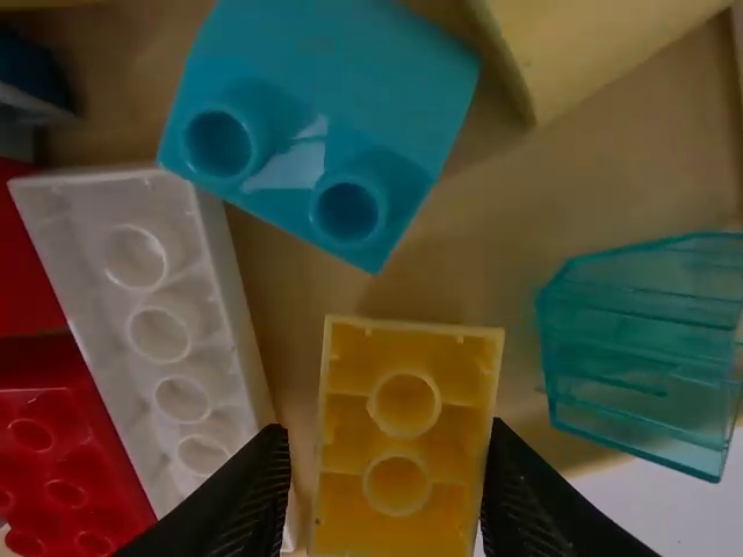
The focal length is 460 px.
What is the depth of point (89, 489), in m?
0.094
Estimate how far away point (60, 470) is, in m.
0.091
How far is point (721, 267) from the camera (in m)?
0.080
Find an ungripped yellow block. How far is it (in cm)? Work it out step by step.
Location: (399, 447)
Endpoints: (320, 435), (487, 448)
Span in pixels = sqrt((487 - 320)**2 + (448 - 435)**2) = 168 px
Real span ~ 3.0 cm
Depth = focal length * real span / span in pixels = 460 * 3.0 / 168 = 8.2 cm
